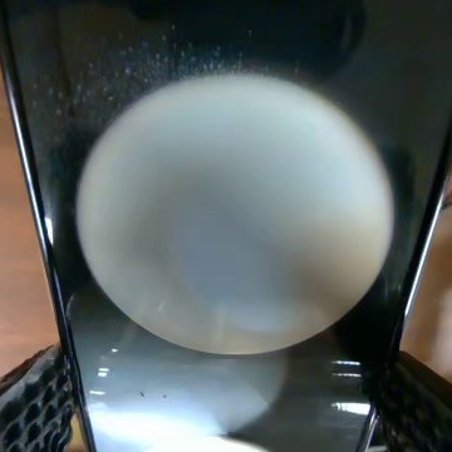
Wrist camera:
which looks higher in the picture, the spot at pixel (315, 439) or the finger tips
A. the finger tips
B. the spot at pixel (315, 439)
A
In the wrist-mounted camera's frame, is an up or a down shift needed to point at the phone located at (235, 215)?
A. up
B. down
A
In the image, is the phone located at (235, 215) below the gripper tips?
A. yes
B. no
B
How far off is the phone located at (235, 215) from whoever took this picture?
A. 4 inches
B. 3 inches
B
